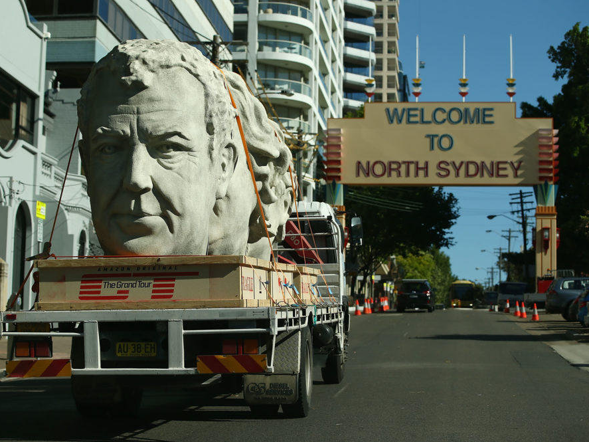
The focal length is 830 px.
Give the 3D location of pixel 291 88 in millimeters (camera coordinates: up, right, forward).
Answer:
(9547, -241, 59914)

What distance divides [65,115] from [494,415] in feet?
70.7

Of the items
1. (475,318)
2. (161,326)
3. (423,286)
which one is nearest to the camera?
(161,326)

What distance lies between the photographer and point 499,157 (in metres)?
32.4

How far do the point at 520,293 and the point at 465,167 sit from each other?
25.3m

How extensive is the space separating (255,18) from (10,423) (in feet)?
181

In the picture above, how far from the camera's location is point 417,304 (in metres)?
47.9

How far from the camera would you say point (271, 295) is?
8153 mm

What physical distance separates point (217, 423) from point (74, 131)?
2064 cm

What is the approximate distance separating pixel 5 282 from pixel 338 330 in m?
10.5

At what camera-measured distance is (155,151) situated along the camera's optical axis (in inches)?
315

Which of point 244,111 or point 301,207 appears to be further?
point 301,207

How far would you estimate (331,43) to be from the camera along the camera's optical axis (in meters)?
73.8

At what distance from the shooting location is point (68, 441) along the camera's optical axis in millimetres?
7534

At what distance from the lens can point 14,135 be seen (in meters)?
22.4

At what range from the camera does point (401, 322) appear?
1282 inches

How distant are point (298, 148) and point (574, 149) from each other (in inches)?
620

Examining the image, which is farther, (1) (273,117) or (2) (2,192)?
(1) (273,117)

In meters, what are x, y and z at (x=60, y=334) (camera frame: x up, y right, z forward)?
(-0.97, -2.00, 7.06)

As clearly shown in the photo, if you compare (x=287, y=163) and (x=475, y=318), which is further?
(x=475, y=318)

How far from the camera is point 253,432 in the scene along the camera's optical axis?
8.07 metres

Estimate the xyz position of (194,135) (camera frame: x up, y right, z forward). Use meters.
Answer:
(0.84, -1.00, 8.22)

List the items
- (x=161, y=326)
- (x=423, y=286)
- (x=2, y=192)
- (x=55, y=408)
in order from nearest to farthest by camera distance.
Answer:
(x=161, y=326) → (x=55, y=408) → (x=2, y=192) → (x=423, y=286)
